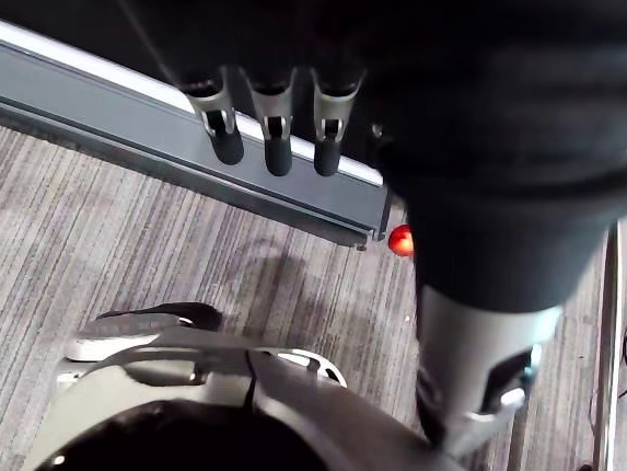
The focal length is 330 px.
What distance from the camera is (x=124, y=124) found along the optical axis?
45.0 cm

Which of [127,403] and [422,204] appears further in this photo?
[127,403]

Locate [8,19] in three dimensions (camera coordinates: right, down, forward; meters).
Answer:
(-0.394, -0.279, 0.429)

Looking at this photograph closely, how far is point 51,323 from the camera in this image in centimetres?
50.5

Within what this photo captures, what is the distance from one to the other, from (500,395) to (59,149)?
69.1cm

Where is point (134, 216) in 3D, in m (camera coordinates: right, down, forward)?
(-0.304, -0.032, 0.562)

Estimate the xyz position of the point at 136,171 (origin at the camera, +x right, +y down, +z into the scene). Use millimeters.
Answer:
(-306, -110, 576)

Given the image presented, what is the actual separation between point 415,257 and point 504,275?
2.0 centimetres

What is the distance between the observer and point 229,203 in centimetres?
59.0

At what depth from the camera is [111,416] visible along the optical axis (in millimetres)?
116

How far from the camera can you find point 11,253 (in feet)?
1.675

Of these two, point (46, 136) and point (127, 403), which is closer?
point (127, 403)

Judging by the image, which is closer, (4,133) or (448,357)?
(448,357)

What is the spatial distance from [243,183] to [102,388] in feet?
1.216

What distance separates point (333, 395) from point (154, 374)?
3.09 inches

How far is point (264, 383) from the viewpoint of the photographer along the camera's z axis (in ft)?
0.395

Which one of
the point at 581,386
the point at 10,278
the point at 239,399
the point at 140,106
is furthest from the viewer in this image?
the point at 581,386

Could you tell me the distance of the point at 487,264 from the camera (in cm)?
6.4

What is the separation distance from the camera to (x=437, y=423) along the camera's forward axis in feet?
0.304

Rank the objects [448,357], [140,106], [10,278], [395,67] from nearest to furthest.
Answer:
[395,67] → [448,357] → [140,106] → [10,278]

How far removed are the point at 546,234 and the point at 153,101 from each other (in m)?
0.514

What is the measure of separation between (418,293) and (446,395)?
0.029 m

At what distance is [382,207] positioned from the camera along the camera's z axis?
0.520m
